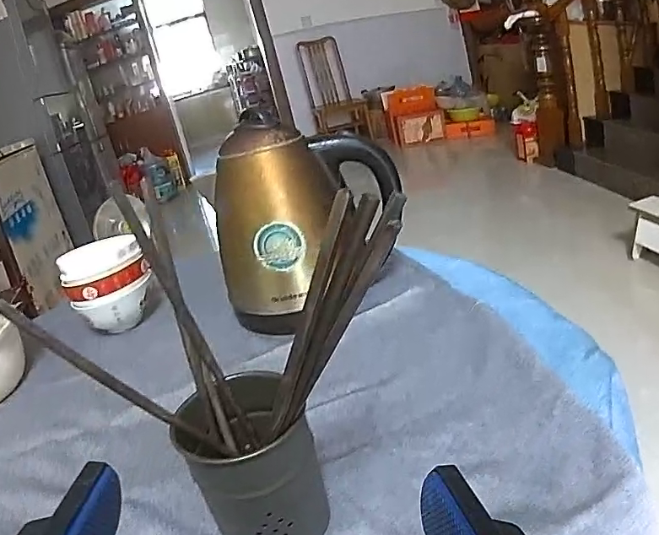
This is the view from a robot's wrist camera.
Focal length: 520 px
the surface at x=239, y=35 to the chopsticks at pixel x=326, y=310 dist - 483.5 cm
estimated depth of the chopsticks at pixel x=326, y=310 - 22.3 cm
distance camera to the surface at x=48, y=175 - 262.6 cm
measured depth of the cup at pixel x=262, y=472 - 25.5 cm
